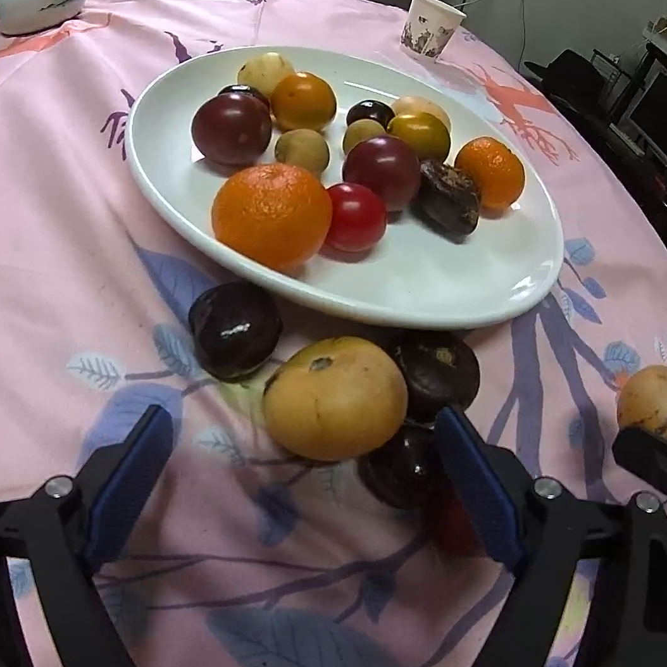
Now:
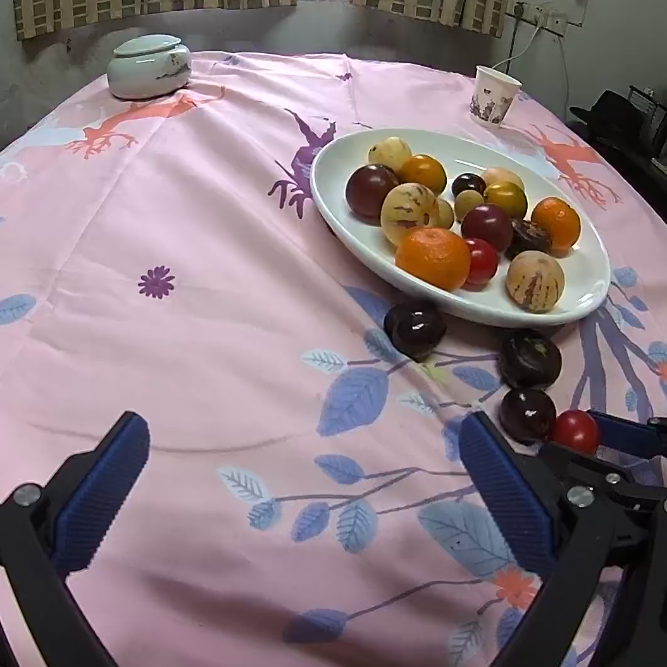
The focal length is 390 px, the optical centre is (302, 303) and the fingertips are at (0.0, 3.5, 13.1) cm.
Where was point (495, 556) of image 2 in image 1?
out of view
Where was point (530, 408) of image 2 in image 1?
[416, 459]
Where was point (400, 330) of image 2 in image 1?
[207, 328]
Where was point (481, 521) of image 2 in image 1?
[306, 632]
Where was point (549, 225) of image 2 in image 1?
[479, 173]
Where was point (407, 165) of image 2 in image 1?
[280, 86]
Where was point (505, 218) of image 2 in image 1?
[411, 157]
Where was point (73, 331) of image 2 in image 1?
out of view
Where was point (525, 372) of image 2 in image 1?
[417, 398]
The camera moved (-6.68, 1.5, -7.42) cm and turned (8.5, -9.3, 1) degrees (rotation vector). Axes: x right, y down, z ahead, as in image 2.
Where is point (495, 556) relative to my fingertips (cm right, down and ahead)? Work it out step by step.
Same point in image 1: out of view, so can't triangulate
Depth ≈ 13.4 cm
Right of the camera ≈ 8.9 cm
Down from the camera ≈ 11.6 cm
Offset = (right, down, depth) - fingertips = (8.9, 11.6, 13.4) - (0.0, 3.5, 13.1) = (8.9, 8.1, 0.3) cm
Is that point where the fingertips would close? no
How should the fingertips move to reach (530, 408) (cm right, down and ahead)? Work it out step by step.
Same point in image 1: (416, 459)
Lens distortion: noticeable, but triangulation still works here
Corrected for the turn = (416, 459) rotated by (-8.5, 9.3, -1) degrees = (505, 542)
Parallax in y = 542 - 408 = 134 px
Pixels from centre = 542 - 303 = 239 px
Depth = (focal length · move down - pixels from centre · move ahead) / parallax = (390 · 1.5 - 239 · (-7.42)) / 134 = (585 - (-1773.38)) / 134 = 2358.38 / 134 = 17.6 cm
Right of the camera ≈ 12.1 cm
Down from the camera ≈ 5.5 cm
Offset = (right, down, depth) - fingertips = (12.1, 5.5, 17.6) - (0.0, 3.5, 13.1) = (12.1, 2.0, 4.5) cm
Is that point where the fingertips would close? no
